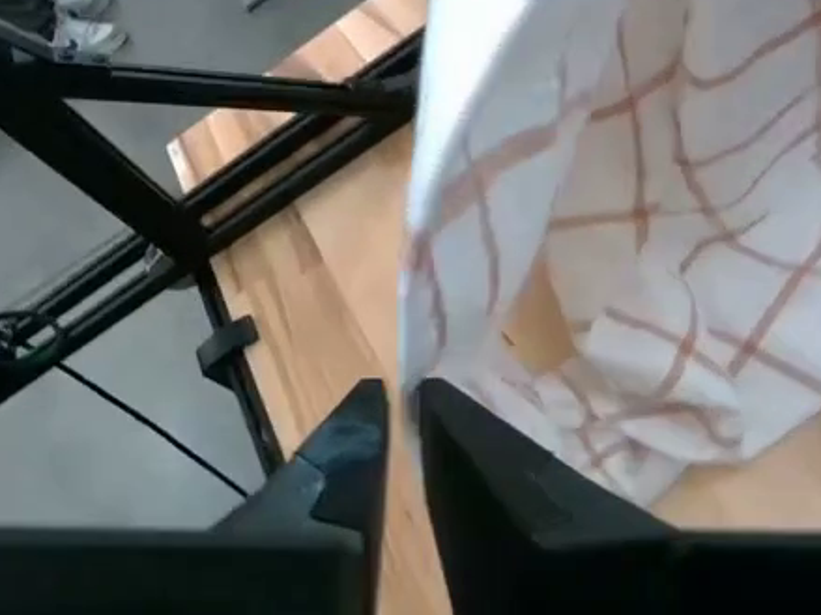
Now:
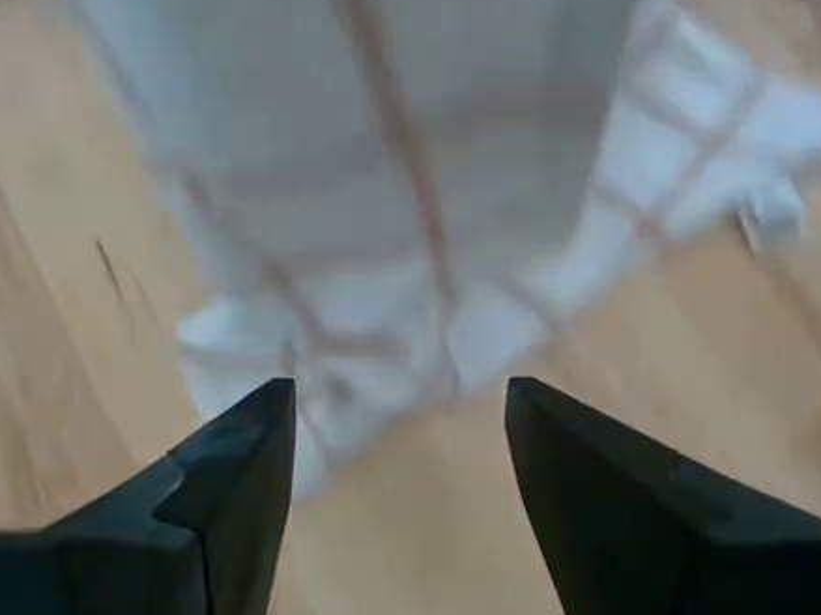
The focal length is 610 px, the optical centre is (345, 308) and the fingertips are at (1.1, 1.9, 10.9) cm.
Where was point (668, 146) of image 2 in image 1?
out of view
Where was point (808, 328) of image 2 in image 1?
out of view
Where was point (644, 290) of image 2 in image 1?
out of view
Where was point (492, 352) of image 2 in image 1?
[777, 419]
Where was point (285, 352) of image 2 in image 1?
[582, 419]
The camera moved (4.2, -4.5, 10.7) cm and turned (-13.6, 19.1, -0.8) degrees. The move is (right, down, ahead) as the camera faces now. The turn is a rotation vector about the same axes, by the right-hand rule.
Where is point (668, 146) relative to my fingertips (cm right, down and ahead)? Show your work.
Match in image 1: out of view, so can't triangulate
Depth ~ 30.3 cm
Right of the camera ~ 16.2 cm
Down from the camera ~ -8.1 cm
Offset = (right, down, depth) - fingertips = (16.2, -8.1, 30.3) - (1.1, 1.9, 10.9) = (15.1, -10.0, 19.4) cm
Between the fingers? no
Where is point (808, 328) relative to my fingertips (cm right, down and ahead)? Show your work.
Match in image 1: out of view, so can't triangulate
Depth ~ 27.8 cm
Right of the camera ~ 21.4 cm
Down from the camera ~ 0.9 cm
Offset = (right, down, depth) - fingertips = (21.4, 0.9, 27.8) - (1.1, 1.9, 10.9) = (20.3, -1.0, 16.9) cm
Between the fingers? no
